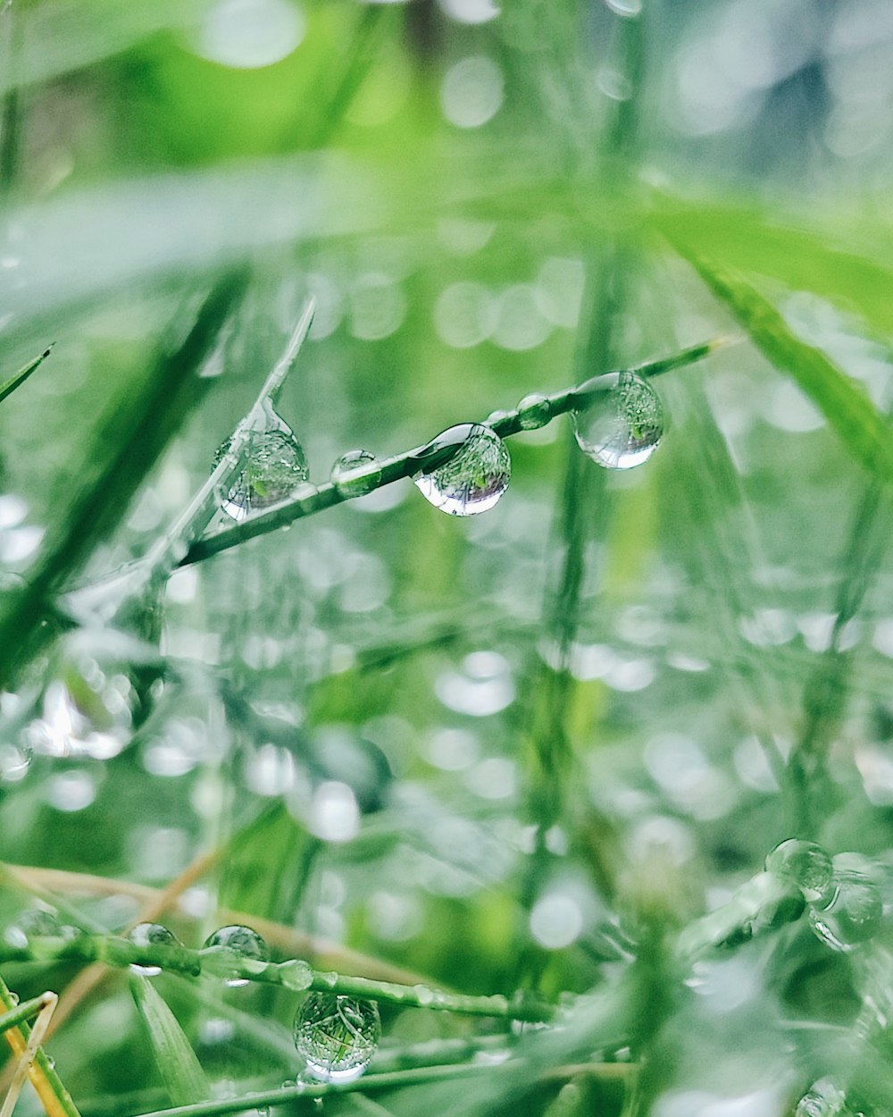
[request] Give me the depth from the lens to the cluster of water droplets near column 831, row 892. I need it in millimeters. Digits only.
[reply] 44
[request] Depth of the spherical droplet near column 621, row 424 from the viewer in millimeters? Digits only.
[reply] 44
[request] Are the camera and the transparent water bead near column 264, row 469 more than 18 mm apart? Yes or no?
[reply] Yes
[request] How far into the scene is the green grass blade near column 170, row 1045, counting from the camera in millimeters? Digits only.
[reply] 42
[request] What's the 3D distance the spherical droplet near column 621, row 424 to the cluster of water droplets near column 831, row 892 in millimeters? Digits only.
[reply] 16
